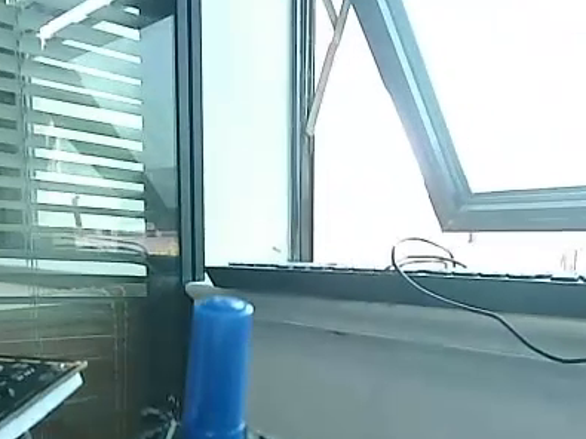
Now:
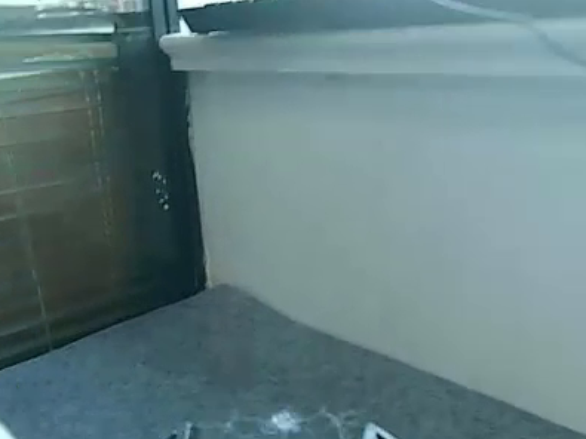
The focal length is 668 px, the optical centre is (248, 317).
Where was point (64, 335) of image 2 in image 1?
out of view
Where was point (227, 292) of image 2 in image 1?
out of view
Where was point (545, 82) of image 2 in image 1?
[513, 362]
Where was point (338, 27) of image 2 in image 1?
[340, 296]
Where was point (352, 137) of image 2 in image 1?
[348, 385]
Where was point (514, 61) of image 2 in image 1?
[485, 343]
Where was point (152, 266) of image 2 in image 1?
out of view
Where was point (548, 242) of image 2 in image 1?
out of view
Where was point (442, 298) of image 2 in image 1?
out of view
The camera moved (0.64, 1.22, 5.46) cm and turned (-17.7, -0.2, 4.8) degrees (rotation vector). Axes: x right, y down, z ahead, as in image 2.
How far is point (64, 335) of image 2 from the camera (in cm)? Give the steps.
Same point in image 1: out of view, so can't triangulate
Depth ≈ 71.3 cm
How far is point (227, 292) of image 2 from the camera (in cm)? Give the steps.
Same point in image 1: out of view, so can't triangulate
Depth ≈ 73.9 cm
